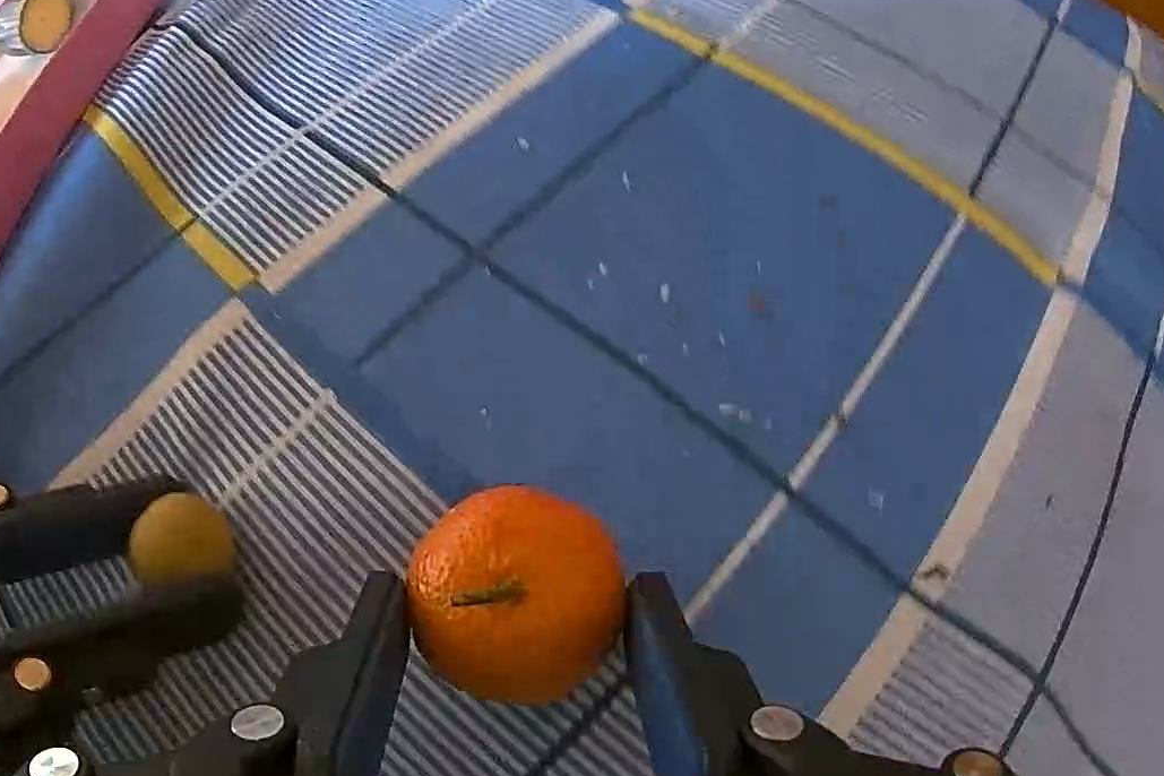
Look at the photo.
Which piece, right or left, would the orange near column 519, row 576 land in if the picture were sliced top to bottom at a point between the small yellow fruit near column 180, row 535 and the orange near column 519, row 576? right
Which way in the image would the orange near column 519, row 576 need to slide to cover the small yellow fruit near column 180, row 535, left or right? left
